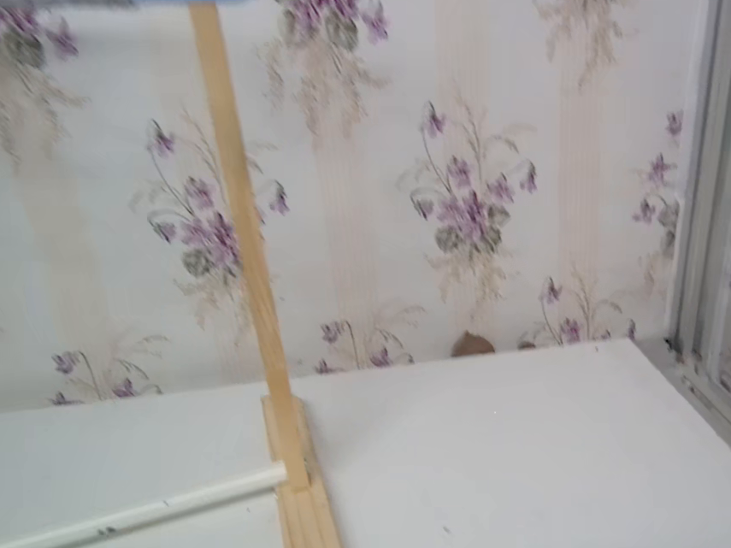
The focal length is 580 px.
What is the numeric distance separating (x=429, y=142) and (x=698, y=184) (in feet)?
0.813

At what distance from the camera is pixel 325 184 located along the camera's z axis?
1.720ft

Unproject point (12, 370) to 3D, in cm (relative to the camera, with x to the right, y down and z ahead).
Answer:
(-30.2, 8.5, 56.2)

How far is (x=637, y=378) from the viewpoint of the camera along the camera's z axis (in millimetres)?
447

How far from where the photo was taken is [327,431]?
0.436m

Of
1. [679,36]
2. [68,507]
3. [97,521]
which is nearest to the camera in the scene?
[97,521]

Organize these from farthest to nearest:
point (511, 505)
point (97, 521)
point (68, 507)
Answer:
1. point (68, 507)
2. point (97, 521)
3. point (511, 505)

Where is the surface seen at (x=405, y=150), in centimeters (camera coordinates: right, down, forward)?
(4.0, -9.7, 51.5)

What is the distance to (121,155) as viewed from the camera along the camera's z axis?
52.1cm

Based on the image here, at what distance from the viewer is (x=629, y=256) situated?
1.752ft

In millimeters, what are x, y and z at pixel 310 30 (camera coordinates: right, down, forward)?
(-36, -173, 494)

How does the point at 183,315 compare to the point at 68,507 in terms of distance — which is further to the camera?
the point at 183,315

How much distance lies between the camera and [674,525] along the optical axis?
296 mm

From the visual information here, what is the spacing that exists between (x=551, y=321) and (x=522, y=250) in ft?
0.248

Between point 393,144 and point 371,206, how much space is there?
53 mm

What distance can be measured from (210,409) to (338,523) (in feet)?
0.609

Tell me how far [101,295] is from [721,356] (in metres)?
0.576

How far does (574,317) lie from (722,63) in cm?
23.9

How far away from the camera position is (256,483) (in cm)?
36.9

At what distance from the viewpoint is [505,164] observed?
1.693ft

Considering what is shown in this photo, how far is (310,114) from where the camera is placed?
0.511m

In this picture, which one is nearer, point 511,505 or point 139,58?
point 511,505

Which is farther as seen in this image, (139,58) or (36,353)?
(36,353)
